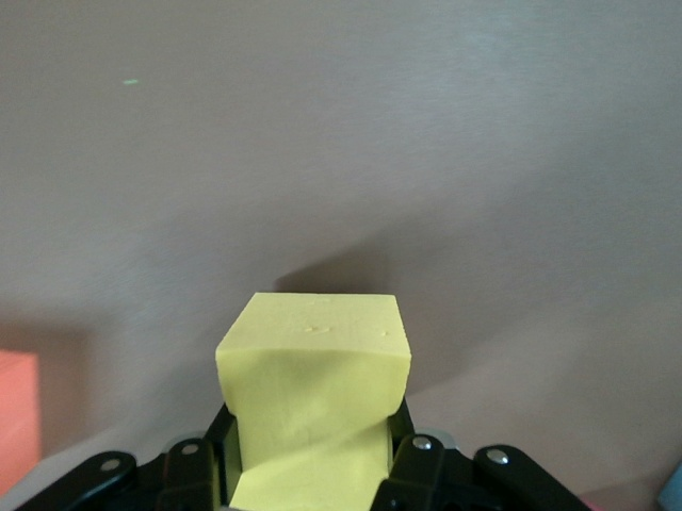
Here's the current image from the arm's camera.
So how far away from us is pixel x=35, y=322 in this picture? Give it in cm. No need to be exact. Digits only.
20
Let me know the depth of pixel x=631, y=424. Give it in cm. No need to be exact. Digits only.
20
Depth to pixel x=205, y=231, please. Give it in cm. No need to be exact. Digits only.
19
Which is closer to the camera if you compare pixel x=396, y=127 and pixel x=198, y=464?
pixel x=198, y=464
